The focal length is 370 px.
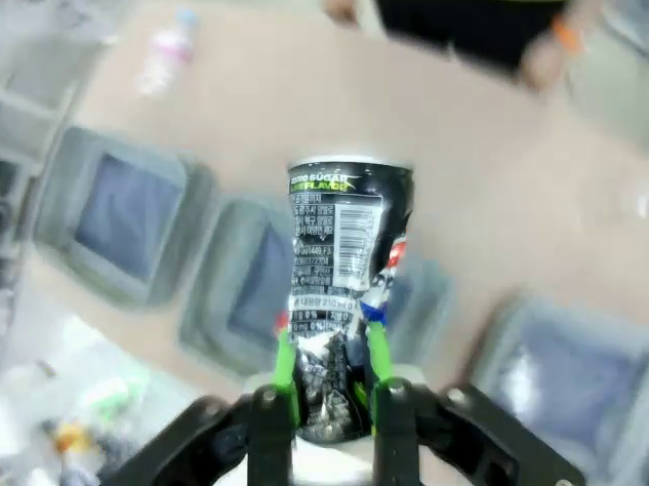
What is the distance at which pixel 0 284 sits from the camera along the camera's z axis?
1.694 meters

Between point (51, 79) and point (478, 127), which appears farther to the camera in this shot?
point (51, 79)

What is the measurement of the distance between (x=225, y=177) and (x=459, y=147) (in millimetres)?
323

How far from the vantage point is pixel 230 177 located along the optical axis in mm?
511

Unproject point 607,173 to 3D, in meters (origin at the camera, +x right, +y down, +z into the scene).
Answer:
(0.403, -0.101, 0.420)

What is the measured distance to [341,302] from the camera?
139 mm

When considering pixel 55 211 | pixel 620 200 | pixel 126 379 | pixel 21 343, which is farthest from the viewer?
pixel 21 343

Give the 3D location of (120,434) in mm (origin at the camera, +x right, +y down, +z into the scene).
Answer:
(-459, 427, 677)

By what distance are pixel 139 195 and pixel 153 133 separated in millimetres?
100

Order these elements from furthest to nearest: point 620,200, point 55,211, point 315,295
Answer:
point 55,211 → point 620,200 → point 315,295

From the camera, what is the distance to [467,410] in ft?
0.304

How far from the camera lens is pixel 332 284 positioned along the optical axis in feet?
0.460

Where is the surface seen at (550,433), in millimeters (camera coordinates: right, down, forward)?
(328, 273, 424)

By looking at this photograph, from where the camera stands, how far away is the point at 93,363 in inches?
24.66

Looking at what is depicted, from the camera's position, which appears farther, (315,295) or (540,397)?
(540,397)

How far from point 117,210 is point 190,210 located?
0.170m

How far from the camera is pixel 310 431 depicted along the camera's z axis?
5.10 inches

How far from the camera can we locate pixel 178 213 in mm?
447

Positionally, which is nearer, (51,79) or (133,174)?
(133,174)

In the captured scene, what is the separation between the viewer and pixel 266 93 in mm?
505

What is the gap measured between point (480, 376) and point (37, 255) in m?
0.780

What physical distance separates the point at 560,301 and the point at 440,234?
7.69 inches

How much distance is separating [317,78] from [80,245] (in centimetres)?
47.1
